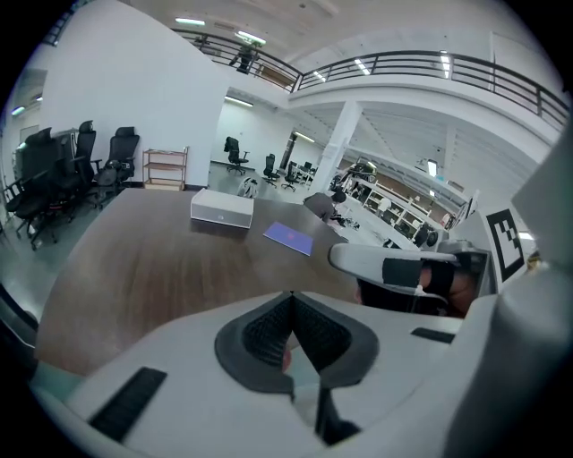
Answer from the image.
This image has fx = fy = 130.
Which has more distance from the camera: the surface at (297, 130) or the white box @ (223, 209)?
surface at (297, 130)
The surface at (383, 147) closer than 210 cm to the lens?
nope
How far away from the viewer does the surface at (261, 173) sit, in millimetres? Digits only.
5251
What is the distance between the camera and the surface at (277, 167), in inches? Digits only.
213.7
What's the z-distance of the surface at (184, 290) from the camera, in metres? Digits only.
0.259
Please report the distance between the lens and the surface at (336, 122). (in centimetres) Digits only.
348.8
